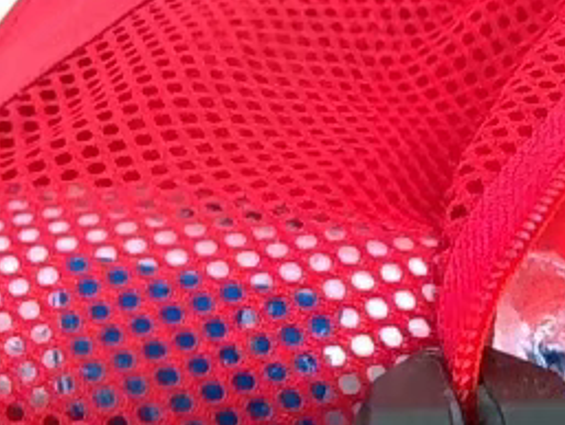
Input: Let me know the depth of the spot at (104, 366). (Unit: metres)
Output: The camera depth at the spot at (104, 366) is 0.104 m.
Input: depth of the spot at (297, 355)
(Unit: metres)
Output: Measured from the camera, the spot at (297, 355) is 0.100 m away.
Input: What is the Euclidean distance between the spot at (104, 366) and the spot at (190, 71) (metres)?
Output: The Euclidean distance from the spot at (104, 366) to the spot at (190, 71) measures 0.056 m.
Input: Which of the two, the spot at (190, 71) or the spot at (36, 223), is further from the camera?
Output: Comparing how far the spot at (190, 71) and the spot at (36, 223) are from the camera, the farther is the spot at (190, 71).
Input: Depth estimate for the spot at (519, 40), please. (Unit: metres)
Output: Looking through the camera, the spot at (519, 40) is about 0.137 m away.
